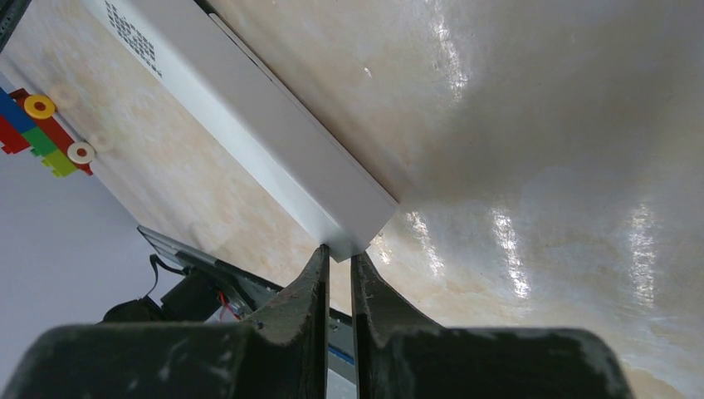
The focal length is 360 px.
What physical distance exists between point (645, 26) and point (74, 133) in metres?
0.57

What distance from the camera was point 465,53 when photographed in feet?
0.28

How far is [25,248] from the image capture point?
0.59 m

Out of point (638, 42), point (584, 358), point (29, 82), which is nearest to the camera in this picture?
point (584, 358)

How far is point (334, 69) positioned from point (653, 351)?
129 millimetres

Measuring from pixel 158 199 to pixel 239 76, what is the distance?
0.34 metres

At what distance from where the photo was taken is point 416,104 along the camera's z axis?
4.04 inches

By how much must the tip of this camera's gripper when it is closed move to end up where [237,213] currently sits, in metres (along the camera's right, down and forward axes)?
(-0.081, -0.012, 0.116)

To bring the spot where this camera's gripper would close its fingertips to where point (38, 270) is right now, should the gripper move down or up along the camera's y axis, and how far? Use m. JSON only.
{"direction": "down", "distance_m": 0.096}

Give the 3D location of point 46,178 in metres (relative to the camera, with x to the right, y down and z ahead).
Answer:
(-0.516, -0.040, 0.599)

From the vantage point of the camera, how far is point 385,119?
0.373 feet

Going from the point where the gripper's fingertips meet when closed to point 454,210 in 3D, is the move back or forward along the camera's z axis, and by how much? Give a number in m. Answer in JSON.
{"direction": "back", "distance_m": 0.028}

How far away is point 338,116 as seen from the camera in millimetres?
127

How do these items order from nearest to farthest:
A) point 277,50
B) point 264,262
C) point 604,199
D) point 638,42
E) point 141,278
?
point 638,42, point 604,199, point 277,50, point 264,262, point 141,278

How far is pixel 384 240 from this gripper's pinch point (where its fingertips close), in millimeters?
23

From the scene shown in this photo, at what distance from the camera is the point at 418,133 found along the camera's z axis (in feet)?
0.36

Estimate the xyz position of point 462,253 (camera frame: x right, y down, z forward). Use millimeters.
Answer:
(41, 19, 133)

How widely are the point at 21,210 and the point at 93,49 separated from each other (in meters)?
0.52

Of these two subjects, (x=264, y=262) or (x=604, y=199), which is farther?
(x=264, y=262)

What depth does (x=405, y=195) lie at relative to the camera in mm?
132

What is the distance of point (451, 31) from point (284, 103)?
6.8 centimetres

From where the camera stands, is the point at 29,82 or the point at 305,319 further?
the point at 29,82

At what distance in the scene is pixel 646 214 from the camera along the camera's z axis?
0.08 m

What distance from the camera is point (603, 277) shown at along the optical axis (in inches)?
3.95

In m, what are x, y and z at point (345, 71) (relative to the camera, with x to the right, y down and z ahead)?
(-0.002, -0.040, 0.111)

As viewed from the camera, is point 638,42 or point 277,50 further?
point 277,50

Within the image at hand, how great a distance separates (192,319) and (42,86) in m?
0.32
